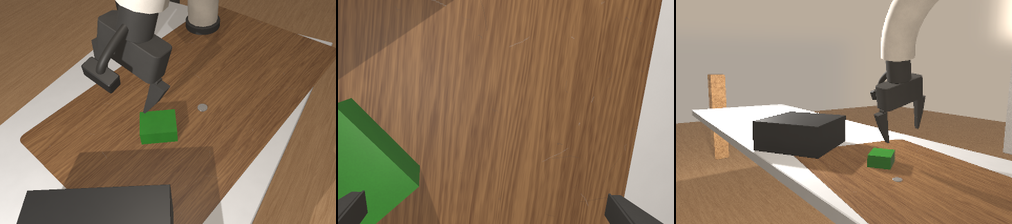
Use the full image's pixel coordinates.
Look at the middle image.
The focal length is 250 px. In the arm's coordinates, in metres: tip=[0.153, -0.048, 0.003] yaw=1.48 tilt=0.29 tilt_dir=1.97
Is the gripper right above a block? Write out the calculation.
Block: at (350, 163)
Where the gripper would land: (464, 154)
Error right in the picture ~ -0.056 m
Error up in the picture ~ 0.010 m (measured in the arm's xy plane; from this camera angle, the point appears below the landing spot)
Picture right, in the arm's axes = (cos(yaw), sin(yaw)) = (cos(1.48), sin(1.48)) = (0.091, 0.996)
Picture up, in the arm's axes = (-sin(yaw), cos(yaw)) = (-0.996, 0.091)
Move = error right * picture right + error up * picture up = -0.056 * (0.091, 0.996) + 0.010 * (-0.996, 0.091) = (-0.015, -0.055) m
Goal = tip + move = (0.153, -0.048) + (-0.015, -0.055) = (0.138, -0.103) m
Distance to move = sqrt((-0.015)**2 + (-0.055)**2) = 0.057 m
Lined up (within 0.02 m)? 0.057 >= 0.02, so no
